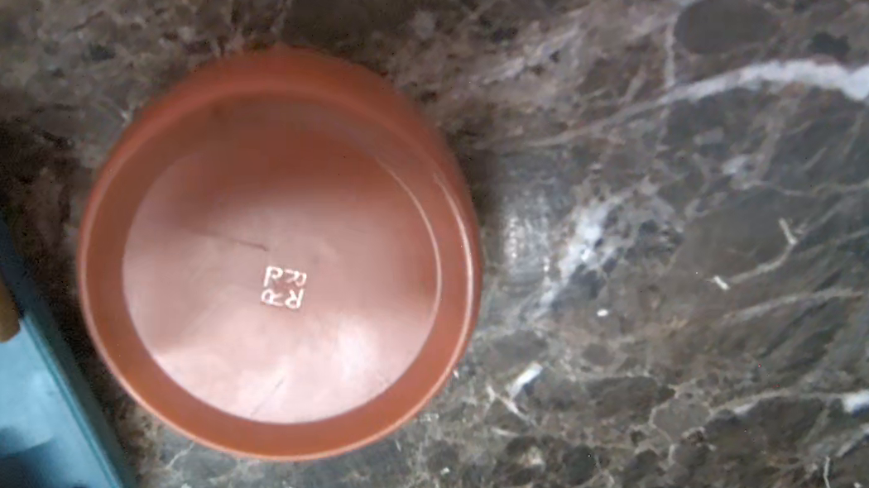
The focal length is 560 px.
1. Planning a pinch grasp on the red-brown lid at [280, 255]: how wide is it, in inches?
Looks like 3.1 in.
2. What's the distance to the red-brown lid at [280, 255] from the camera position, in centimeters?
I'd say 10.7 cm.
